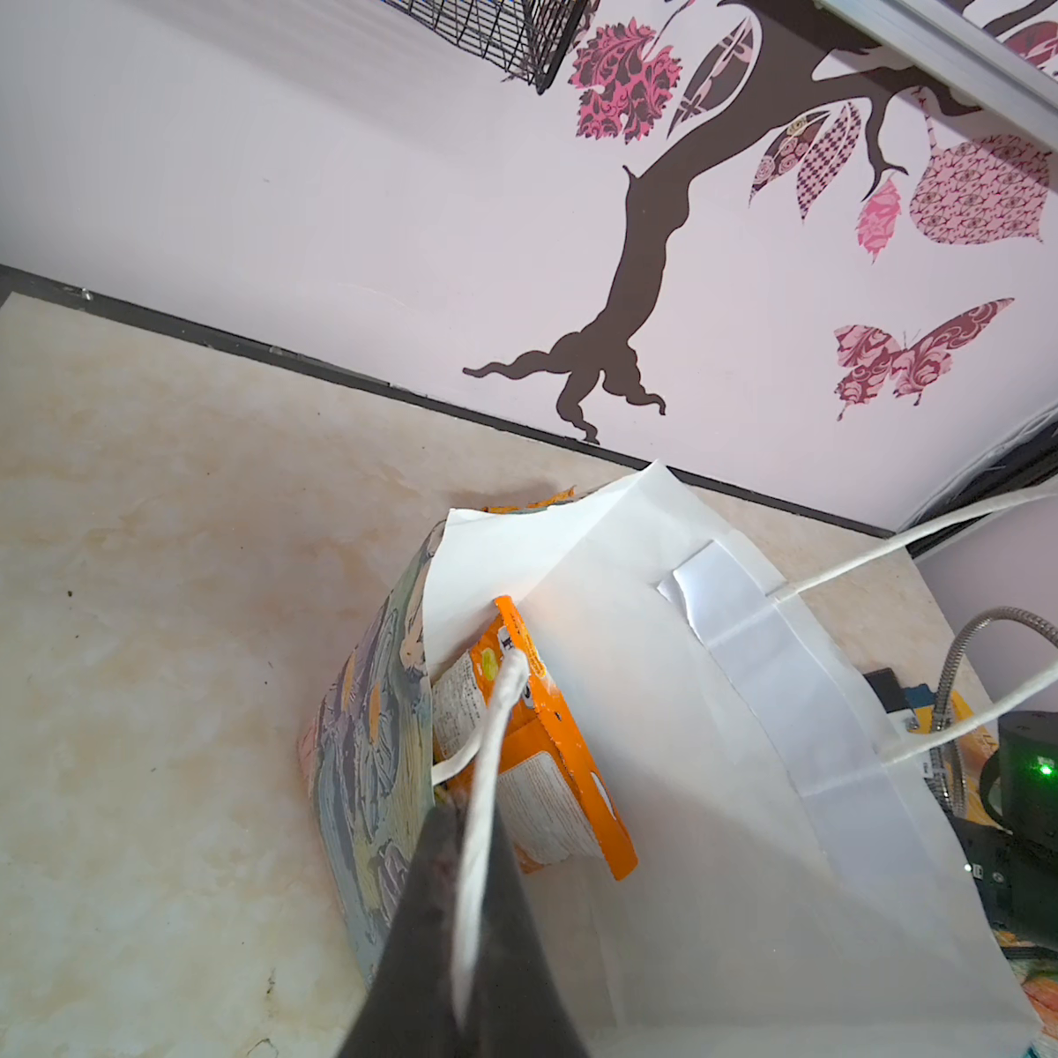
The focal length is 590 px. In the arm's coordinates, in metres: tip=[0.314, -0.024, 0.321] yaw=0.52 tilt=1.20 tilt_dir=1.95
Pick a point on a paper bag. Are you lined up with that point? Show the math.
Paper bag: at (791, 931)
Where the gripper would land if lowered vertically: (251, 989)
Gap right in the picture ≈ 0.193 m
Gap up in the picture ≈ 0.009 m
Picture right, in the arm's axes = (cos(yaw), sin(yaw)) = (cos(0.52), sin(0.52)) = (0.868, 0.497)
Picture up, in the arm's axes = (-sin(yaw), cos(yaw)) = (-0.497, 0.868)
Move = gap right × picture right + gap up × picture up = 0.193 × (0.868, 0.497) + 0.009 × (-0.497, 0.868) = (0.163, 0.104) m
Target = tip + move = (0.314, -0.024) + (0.163, 0.104) = (0.477, 0.080) m
Length of the move = √(0.163² + 0.104²) = 0.193 m
Lined up (within 0.02 m)? 0.193 ≥ 0.02, so no
